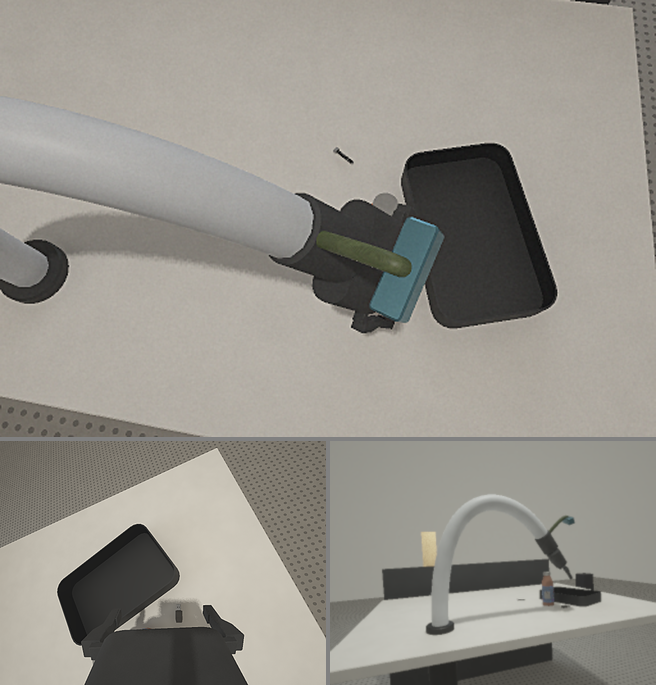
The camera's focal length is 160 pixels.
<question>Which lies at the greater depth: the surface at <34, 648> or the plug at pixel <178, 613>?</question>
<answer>surface at <34, 648></answer>
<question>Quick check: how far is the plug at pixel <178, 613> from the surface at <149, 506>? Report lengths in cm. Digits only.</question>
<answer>27.6</answer>
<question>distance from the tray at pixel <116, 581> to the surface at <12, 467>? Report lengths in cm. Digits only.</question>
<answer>265.1</answer>
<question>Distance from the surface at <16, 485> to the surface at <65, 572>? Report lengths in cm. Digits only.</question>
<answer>218.1</answer>
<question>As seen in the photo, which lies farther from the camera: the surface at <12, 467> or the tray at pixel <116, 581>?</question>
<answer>surface at <12, 467></answer>
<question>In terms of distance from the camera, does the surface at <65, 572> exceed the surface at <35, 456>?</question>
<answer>no</answer>
